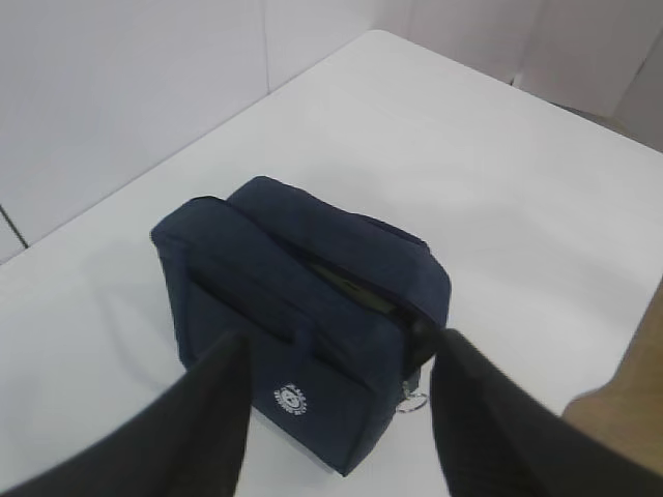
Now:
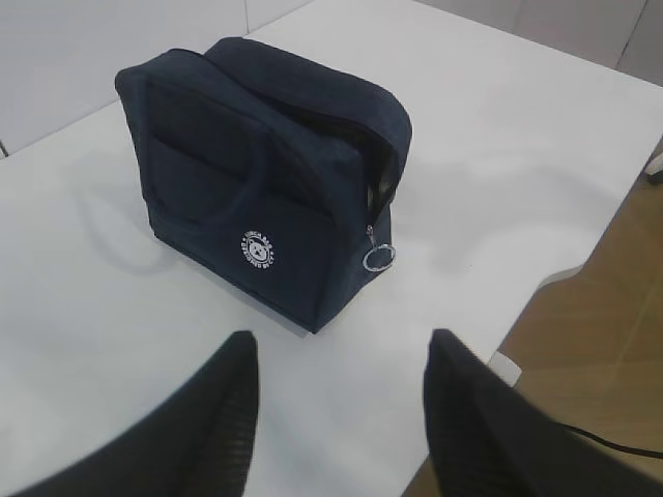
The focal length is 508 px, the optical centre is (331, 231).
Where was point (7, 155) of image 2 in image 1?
[27, 247]
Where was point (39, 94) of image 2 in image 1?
[59, 185]
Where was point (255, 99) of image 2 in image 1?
[295, 272]
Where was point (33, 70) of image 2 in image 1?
[53, 164]
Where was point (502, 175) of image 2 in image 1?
[529, 277]
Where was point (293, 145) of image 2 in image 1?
[337, 335]
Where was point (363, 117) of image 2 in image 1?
[405, 293]
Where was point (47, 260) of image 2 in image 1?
[73, 379]
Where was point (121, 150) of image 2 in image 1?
[143, 241]
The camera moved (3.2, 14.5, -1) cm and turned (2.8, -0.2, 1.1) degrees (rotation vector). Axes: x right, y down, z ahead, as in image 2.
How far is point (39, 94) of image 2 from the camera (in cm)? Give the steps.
Same point in image 1: (59, 185)
Lens distortion: small
With the camera's turn undone = (59, 185) rotated by (-2.8, 0.2, -1.1) degrees = (61, 215)
Shift in y = 215 − 94 = 121 px
Pixels from centre = 215 − 231 = -16 px
Depth = (focal length × move down − pixels from centre × move ahead) / shift = (508 × 14.5 − (-16) × (-1)) / 121 = (7366 − 16) / 121 = 7350 / 121 = 60.7 cm
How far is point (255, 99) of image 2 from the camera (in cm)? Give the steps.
Same point in image 1: (295, 272)
Lens distortion: small
With the camera's turn undone = (295, 272) rotated by (-2.8, 0.2, -1.1) degrees = (298, 298)
Shift in y = 298 − 99 = 199 px
Pixels from centre = 298 − 231 = 67 px
Depth = (focal length × move down − pixels from centre × move ahead) / shift = (508 × 14.5 − 67 × (-1)) / 199 = (7366 − (-67)) / 199 = 7433 / 199 = 37.4 cm
